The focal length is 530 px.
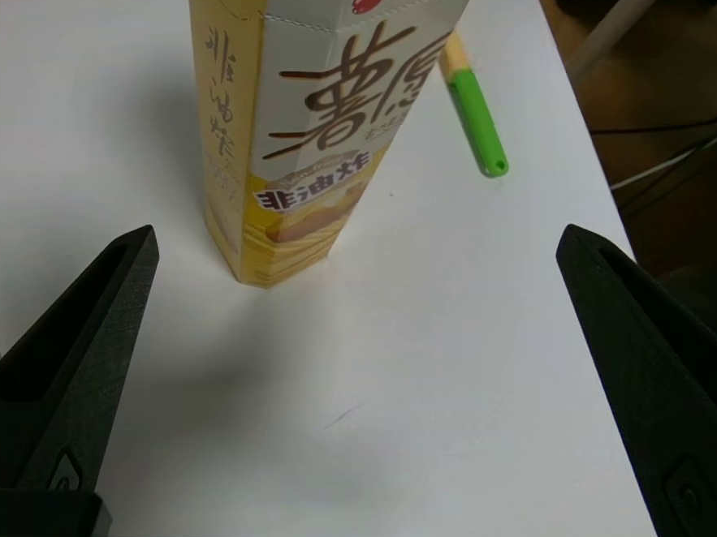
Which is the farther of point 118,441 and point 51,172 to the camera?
point 51,172

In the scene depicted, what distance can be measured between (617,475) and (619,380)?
0.238 metres

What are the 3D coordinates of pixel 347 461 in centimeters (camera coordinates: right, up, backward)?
(-0.6, -9.8, -26.8)

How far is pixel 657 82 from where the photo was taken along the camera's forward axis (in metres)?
1.646

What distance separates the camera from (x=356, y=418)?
0.907 feet

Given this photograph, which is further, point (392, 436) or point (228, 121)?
point (392, 436)

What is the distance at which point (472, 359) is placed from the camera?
30.5 cm

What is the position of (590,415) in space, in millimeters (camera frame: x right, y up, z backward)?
(131, -84, -312)

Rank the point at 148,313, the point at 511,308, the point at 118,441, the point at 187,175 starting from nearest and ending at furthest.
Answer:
the point at 118,441 < the point at 148,313 < the point at 187,175 < the point at 511,308

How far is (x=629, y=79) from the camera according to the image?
1.624 metres

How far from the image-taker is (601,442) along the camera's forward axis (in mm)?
308

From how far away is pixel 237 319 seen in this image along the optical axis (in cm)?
27.7

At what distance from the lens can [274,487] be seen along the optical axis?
0.836 ft

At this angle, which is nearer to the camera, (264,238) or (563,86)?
(264,238)

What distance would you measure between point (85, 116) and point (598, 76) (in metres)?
1.624

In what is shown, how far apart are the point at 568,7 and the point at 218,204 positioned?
1.768 meters

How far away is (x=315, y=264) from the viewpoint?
0.981ft

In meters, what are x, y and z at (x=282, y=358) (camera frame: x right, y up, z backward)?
(-0.041, -0.048, -0.277)

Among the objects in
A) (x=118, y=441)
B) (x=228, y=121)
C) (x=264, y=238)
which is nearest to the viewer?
(x=228, y=121)

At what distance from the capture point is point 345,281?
0.300 meters

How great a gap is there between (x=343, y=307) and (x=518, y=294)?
0.109m

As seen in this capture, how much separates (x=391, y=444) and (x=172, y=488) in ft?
0.365

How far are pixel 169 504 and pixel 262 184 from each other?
0.542 feet
